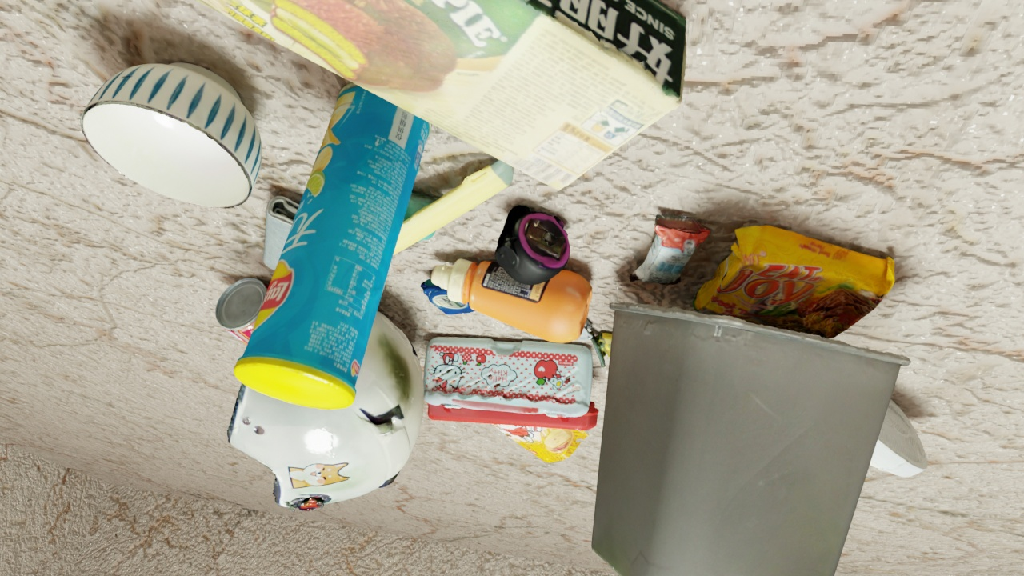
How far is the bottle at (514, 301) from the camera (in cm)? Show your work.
Opposite edges: (424, 282), (586, 320)
Actual size ≈ 15.4 cm
Size in pixels = √((586 − 424)² + (320 − 282)²) = 166 px
Focal length ≈ 730 px
Distance from the camera = focal length × actual size ÷ size in pixels = 730 × 15.4 ÷ 166 = 67.7 cm
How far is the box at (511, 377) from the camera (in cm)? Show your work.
Opposite edges: (424, 376), (591, 387)
Actual size ≈ 19.9 cm
Size in pixels = √((591 − 424)² + (387 − 376)²) = 167 px
Distance from the camera = focal length × actual size ÷ size in pixels = 730 × 19.9 ÷ 167 = 87.0 cm
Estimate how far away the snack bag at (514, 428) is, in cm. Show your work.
Opposite edges: (429, 417), (598, 414)
Actual size ≈ 22.6 cm
Size in pixels = √((598 − 429)² + (417 − 414)²) = 169 px
Distance from the camera = focal length × actual size ÷ size in pixels = 730 × 22.6 ÷ 169 = 97.6 cm
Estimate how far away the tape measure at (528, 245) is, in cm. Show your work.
Opposite edges: (546, 212), (522, 283)
Actual size ≈ 6.1 cm
Size in pixels = √((546 − 522)² + (283 − 212)²) = 75 px
Distance from the camera = focal length × actual size ÷ size in pixels = 730 × 6.1 ÷ 75 = 59.4 cm
